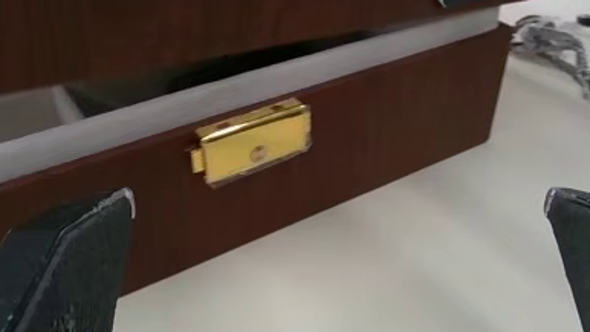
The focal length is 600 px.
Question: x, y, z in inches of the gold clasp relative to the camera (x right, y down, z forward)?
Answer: -0.5, 0.0, 6.4

